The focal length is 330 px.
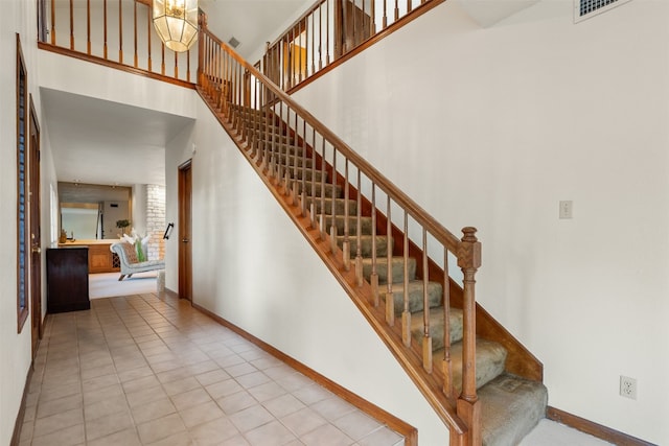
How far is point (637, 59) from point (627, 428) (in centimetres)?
195

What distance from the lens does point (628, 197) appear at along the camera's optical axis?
1756 mm

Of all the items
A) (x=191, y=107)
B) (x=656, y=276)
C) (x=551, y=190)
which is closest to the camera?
(x=656, y=276)

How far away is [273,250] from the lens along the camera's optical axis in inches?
111

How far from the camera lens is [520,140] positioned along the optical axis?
2.20m

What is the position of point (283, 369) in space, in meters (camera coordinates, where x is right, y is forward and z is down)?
(-0.39, 2.56, 1.13)

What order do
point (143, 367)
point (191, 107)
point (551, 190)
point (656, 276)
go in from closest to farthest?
point (656, 276) < point (551, 190) < point (143, 367) < point (191, 107)

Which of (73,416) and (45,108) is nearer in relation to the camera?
(73,416)

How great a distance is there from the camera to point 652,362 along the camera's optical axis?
1.68m

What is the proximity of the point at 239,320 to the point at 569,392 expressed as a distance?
272 centimetres

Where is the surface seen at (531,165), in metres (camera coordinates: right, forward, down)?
(1.28, 2.14, -0.37)

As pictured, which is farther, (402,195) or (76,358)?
(76,358)

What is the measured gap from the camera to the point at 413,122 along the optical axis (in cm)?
289

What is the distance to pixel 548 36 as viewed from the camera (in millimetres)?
2084

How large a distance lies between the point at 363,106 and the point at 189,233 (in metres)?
3.17

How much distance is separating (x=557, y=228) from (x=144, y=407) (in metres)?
2.72

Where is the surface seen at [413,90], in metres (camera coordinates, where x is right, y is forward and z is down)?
(0.70, 2.92, -1.17)

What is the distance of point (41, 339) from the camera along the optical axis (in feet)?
10.3

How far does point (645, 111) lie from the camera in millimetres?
1717

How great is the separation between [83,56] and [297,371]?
3.90 meters

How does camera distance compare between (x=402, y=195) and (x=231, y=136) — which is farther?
(x=231, y=136)

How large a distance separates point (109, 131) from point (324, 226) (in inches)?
165

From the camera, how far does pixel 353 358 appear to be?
6.77 ft
